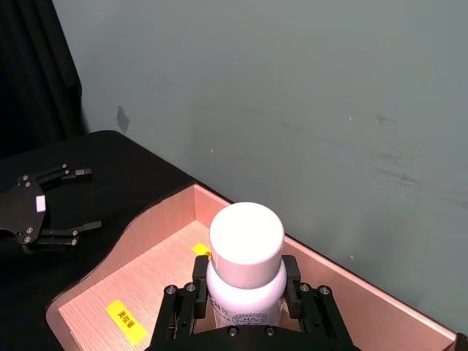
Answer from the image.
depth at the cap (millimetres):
126
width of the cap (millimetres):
31
